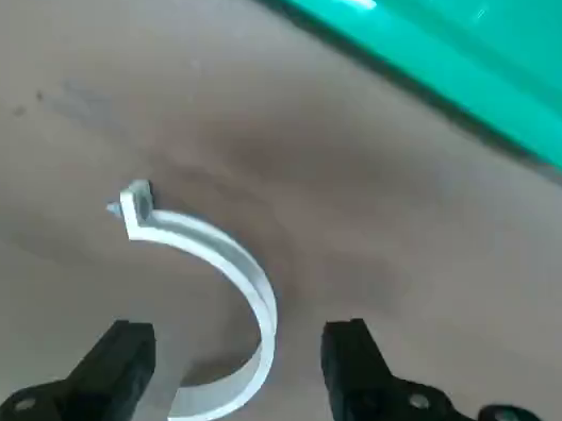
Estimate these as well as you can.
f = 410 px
Q1. Quick one: the spot at (296, 36) or the loose clamp at (270, 321), which is farther out from the camera?
A1. The loose clamp at (270, 321).

Q2. Quick one: the spot at (501, 203) or the spot at (434, 10), which is farther out from the camera?
A2. The spot at (501, 203).

Q3. Quick one: the spot at (386, 4) or the spot at (121, 205), which is farther out from the camera?
A3. The spot at (121, 205).

Q4. distance camera the spot at (38, 164)
(in metres)
A4. 0.19 m.

Q5. Give the depth of the spot at (42, 99) relative to the camera. (in metres)
A5. 0.17 m.

